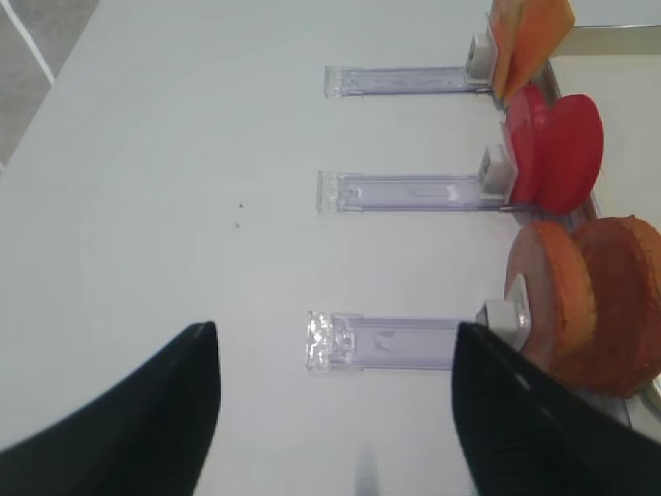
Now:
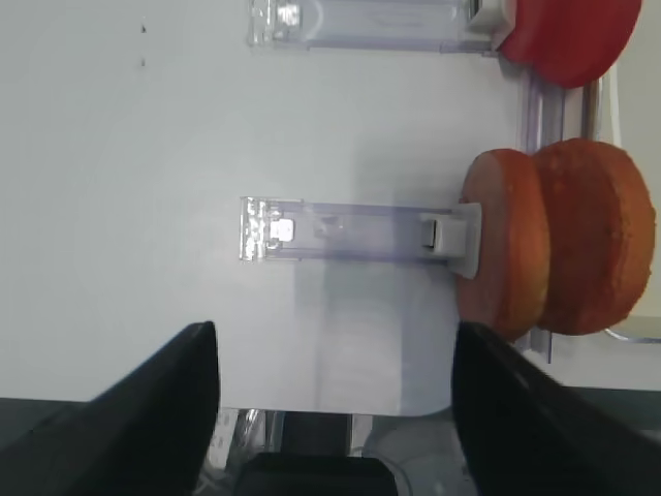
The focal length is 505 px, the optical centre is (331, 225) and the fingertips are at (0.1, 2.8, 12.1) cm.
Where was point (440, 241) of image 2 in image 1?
[493, 319]
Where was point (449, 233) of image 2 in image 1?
[500, 311]
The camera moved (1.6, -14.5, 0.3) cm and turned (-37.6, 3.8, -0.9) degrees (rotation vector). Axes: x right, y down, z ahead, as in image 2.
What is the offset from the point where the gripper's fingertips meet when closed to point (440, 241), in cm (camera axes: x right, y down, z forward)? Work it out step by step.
In image 1: (493, 319)
Lens distortion: small
Corrected for the turn = (493, 319) rotated by (37.6, -3.8, 0.9) degrees = (471, -29)
Parallax in y = -29 - 241 = -270 px
Pixels from centre = -29 - 225 = -254 px
Depth = (focal length * move down - pixels from centre * move ahead) / parallax = (505 * (-14.5) - (-254) * 0.3) / (-270) = (-7322.5 - (-76.2)) / (-270) = -7246.3 / (-270) = 26.8 cm
Right of the camera = (x - centre x) * depth / focal length = (440 - 331) * 26.8 / 505 = 5.8 cm
Down from the camera = (y - centre y) * depth / focal length = (241 - 225) * 26.8 / 505 = 0.8 cm
Offset = (right, down, depth) - fingertips = (5.8, 0.8, 26.8) - (0.1, 2.8, 12.1) = (5.7, -2.0, 14.7) cm
Between the fingers? no
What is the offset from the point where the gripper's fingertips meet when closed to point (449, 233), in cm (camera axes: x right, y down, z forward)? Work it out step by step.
In image 1: (500, 311)
Lens distortion: small
Corrected for the turn = (500, 311) rotated by (37.6, -3.8, 0.9) degrees = (480, -38)
Parallax in y = -38 - 233 = -271 px
Pixels from centre = -38 - 225 = -263 px
Depth = (focal length * move down - pixels from centre * move ahead) / parallax = (505 * (-14.5) - (-263) * 0.3) / (-271) = (-7322.5 - (-78.9)) / (-271) = -7243.6 / (-271) = 26.7 cm
Right of the camera = (x - centre x) * depth / focal length = (449 - 331) * 26.7 / 505 = 6.2 cm
Down from the camera = (y - centre y) * depth / focal length = (233 - 225) * 26.7 / 505 = 0.4 cm
Offset = (right, down, depth) - fingertips = (6.2, 0.4, 26.7) - (0.1, 2.8, 12.1) = (6.1, -2.4, 14.6) cm
Between the fingers? no
